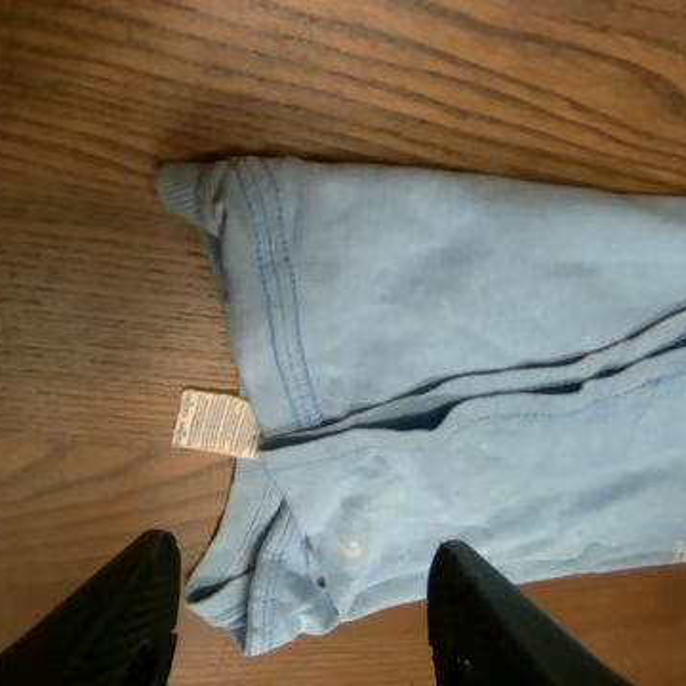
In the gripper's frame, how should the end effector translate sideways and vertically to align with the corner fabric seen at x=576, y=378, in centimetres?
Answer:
right by 9.6 cm and down by 3.6 cm
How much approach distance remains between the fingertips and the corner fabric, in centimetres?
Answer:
12.3 cm
